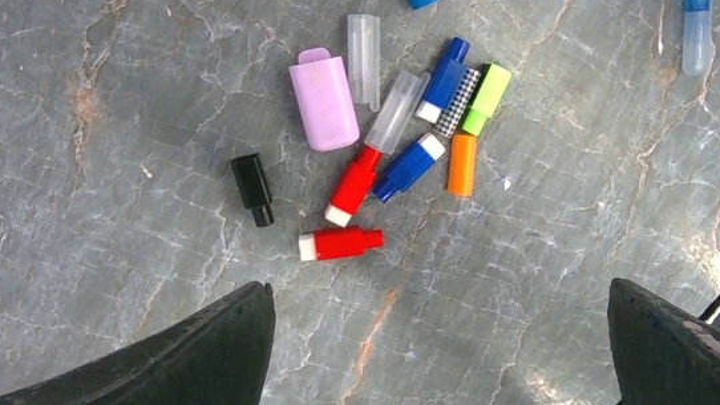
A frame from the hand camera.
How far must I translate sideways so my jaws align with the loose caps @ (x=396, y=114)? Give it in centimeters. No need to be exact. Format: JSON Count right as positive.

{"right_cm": -2}

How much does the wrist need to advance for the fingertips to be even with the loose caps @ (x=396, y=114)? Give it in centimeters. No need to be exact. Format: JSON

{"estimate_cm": 13}

